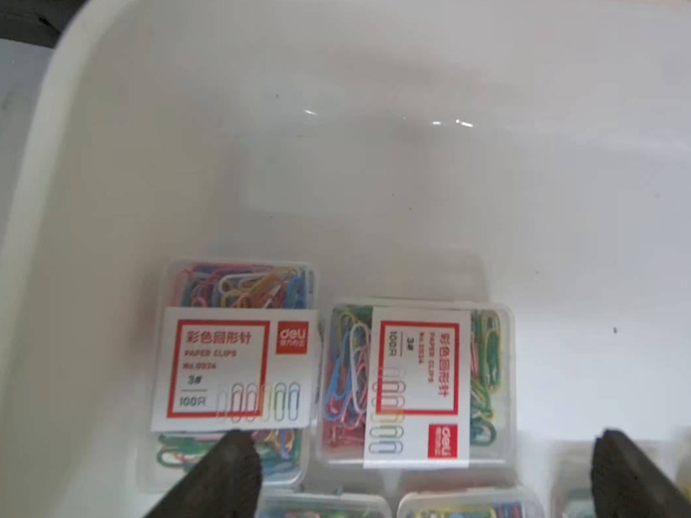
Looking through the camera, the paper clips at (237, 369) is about 161 millimeters away.
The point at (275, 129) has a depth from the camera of 188 millimeters.
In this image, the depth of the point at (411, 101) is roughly 176 millimeters.
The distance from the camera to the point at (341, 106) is 181 millimeters.
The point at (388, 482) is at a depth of 182 millimeters.
